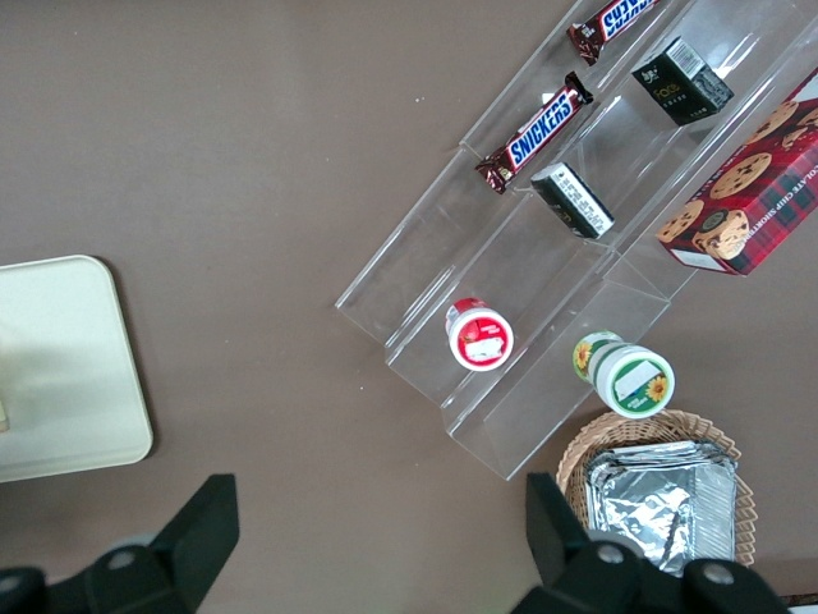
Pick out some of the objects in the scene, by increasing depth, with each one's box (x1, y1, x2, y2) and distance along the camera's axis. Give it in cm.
1. green white plastic jar: [573, 331, 675, 418], 37.7 cm
2. red white plastic jar: [446, 297, 514, 371], 39.9 cm
3. chocolate bar: [532, 162, 614, 239], 41.6 cm
4. chocolate bar: [475, 73, 593, 194], 50.2 cm
5. clear plastic tray: [337, 0, 818, 478], 59.9 cm
6. round wicker basket: [556, 409, 758, 567], 63.4 cm

